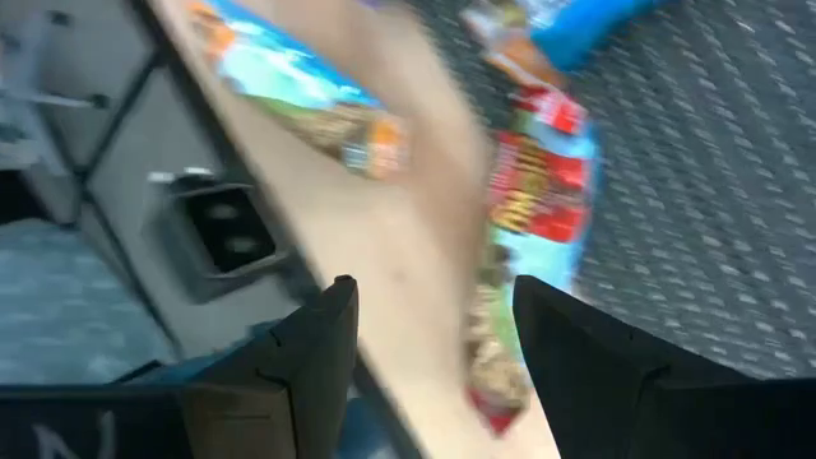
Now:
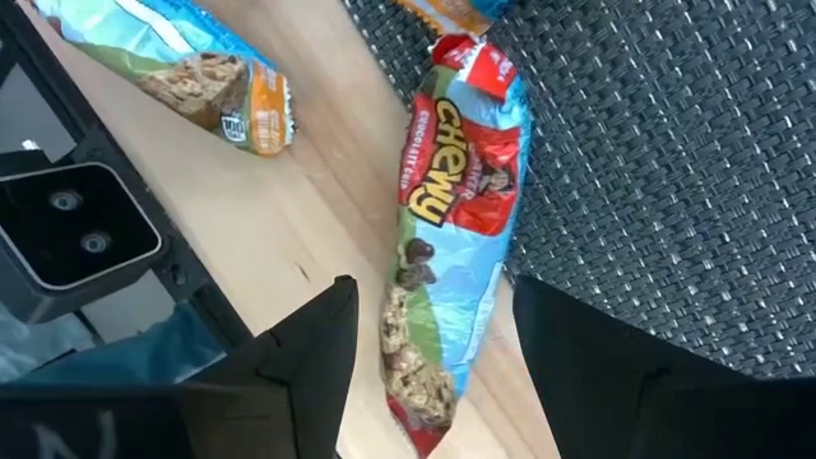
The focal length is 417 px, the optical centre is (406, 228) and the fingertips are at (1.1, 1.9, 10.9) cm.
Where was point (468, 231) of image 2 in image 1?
[546, 239]
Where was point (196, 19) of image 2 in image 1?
[335, 77]
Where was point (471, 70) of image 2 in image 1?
[546, 112]
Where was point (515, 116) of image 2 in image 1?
[584, 147]
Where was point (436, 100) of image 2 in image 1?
[518, 135]
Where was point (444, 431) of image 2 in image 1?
[515, 412]
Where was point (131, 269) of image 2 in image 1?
[259, 268]
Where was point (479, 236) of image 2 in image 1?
[554, 243]
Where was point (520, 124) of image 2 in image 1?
[588, 153]
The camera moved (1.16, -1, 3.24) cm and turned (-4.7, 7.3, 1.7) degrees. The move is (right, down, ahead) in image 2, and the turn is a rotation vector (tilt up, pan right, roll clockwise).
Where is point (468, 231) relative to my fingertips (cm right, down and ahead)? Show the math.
Match in image 1: (546, 239)
Lens distortion: small
With the camera's turn undone = (546, 239) rotated by (4.7, -7.3, -1.7) degrees = (489, 202)
Disparity in y = 202 - 231 = -29 px
Pixels from centre = 202 - 228 = -26 px
Depth = (focal length · move down - pixels from centre · move ahead) / disparity = (417 · (-1) - (-26) · 3.24) / (-29) = (-417 - (-84.24)) / (-29) = -332.76 / (-29) = 11.5 cm
Right of the camera = (x - centre x) · depth / focal length = (468 - 406) · 11.5 / 417 = 1.7 cm
Down from the camera = (y - centre y) · depth / focal length = (231 - 228) · 11.5 / 417 = 0.1 cm
From the fingertips = (right, down, depth) - fingertips = (1.7, 0.1, 11.5) - (1.1, 1.9, 10.9) = (0.6, -1.8, 0.6) cm
Is that point where the fingertips would close? maybe
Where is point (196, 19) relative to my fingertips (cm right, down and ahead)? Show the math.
Match in image 1: (335, 77)
Lens distortion: small
With the camera's turn undone = (335, 77) rotated by (4.7, -7.3, -1.7) degrees = (270, 35)
Disparity in x = 270 - 196 = 74 px
Pixels from centre = 270 - 406 = -136 px
Depth = (focal length · move right - pixels from centre · move ahead) / disparity = (417 · 1.16 - (-136) · 3.24) / 74 = (483.72 - (-440.64)) / 74 = 924.36 / 74 = 12.5 cm
Right of the camera = (x - centre x) · depth / focal length = (196 - 406) · 12.5 / 417 = -6.3 cm
Down from the camera = (y - centre y) · depth / focal length = (19 - 228) · 12.5 / 417 = -6.3 cm
From the fingertips = (right, down, depth) - fingertips = (-6.3, -6.3, 12.5) - (1.1, 1.9, 10.9) = (-7.4, -8.2, 1.6) cm
Is that point where the fingertips would close? no
